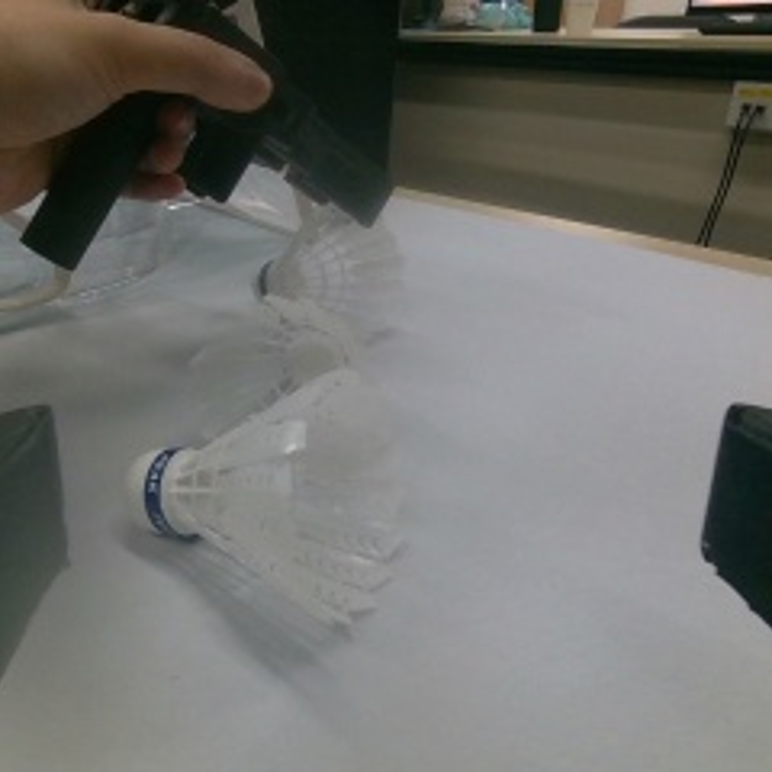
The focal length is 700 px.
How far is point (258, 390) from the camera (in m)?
0.29
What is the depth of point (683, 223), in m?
1.49
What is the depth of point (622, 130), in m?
1.51
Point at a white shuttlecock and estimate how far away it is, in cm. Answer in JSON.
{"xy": [284, 490], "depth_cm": 16.1}
